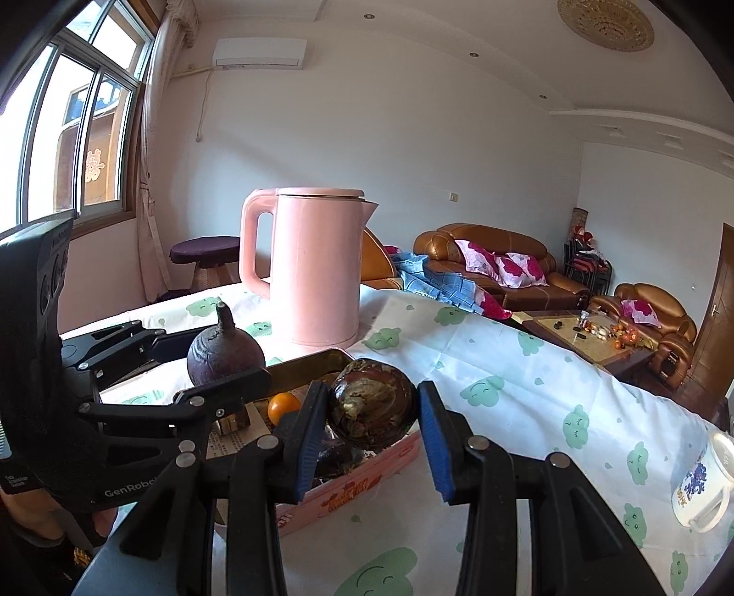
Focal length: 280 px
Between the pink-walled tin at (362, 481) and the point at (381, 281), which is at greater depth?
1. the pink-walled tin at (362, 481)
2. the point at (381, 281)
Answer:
2
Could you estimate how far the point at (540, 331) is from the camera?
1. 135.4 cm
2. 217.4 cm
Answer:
1
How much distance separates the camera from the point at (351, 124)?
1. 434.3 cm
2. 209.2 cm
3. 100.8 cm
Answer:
2
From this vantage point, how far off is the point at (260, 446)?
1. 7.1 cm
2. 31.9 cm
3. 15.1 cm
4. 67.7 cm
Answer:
1
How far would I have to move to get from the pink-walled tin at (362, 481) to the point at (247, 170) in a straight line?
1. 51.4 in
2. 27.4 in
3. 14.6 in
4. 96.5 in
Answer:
4
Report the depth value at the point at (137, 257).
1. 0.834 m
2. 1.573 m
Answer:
2
